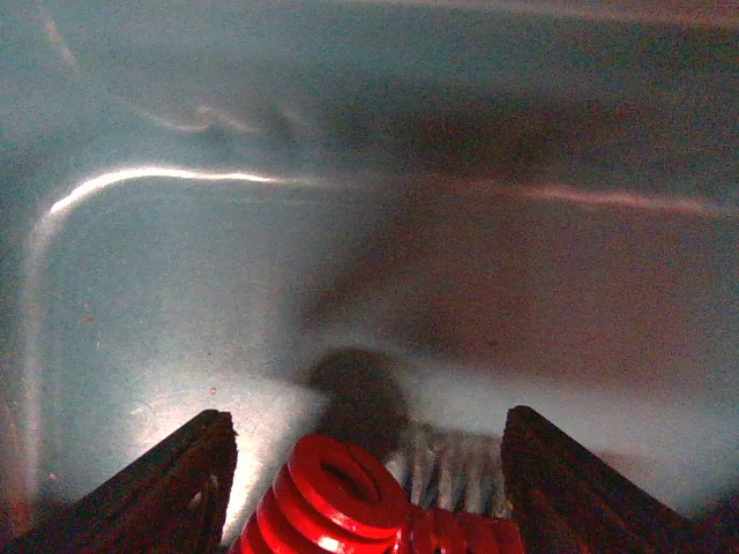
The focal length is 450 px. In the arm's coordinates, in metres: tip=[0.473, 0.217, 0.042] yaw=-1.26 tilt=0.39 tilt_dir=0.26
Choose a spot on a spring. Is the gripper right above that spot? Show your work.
Spring: at (331, 501)
Where the gripper would land: (369, 401)
Error right in the picture ≈ -0.008 m
Error up in the picture ≈ -0.011 m
Picture right, in the arm's axes = (cos(yaw), sin(yaw)) = (cos(-1.26), sin(-1.26)) = (0.306, -0.952)
Picture up, in the arm's axes = (-sin(yaw), cos(yaw)) = (0.952, 0.306)
Move = error right · picture right + error up · picture up = -0.008 · (0.306, -0.952) + (-0.011) · (0.952, 0.306) = (-0.013, 0.004) m
Goal = tip + move = (0.473, 0.217) + (-0.013, 0.004) = (0.460, 0.221) m
Distance to move = √((-0.013)² + 0.004²) = 0.014 m
Lined up (within 0.02 m)? 0.014 < 0.02, so yes
